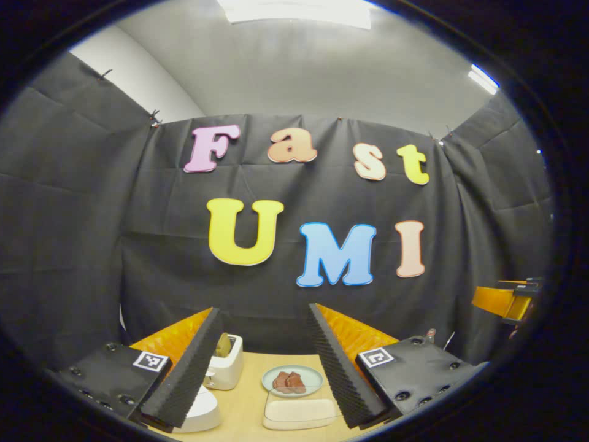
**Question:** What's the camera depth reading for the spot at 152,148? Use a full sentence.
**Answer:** From the lens, the spot at 152,148 is about 929 millimeters away.

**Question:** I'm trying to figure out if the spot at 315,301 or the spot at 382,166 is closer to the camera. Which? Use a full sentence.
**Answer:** Between the spot at 315,301 and the spot at 382,166, the lens is nearest to the spot at 315,301.

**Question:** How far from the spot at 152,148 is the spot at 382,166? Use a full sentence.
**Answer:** The spot at 152,148 lies at a distance from the spot at 382,166 of about 1392 millimeters.

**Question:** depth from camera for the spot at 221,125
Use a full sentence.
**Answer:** The spot at 221,125 lies at roughly 1007 millimeters from the camera.

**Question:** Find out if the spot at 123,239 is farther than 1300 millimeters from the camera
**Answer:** No

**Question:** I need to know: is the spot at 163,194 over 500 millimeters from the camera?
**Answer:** Yes

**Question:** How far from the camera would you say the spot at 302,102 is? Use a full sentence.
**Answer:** The camera is separated from the spot at 302,102 by 2243 millimeters.

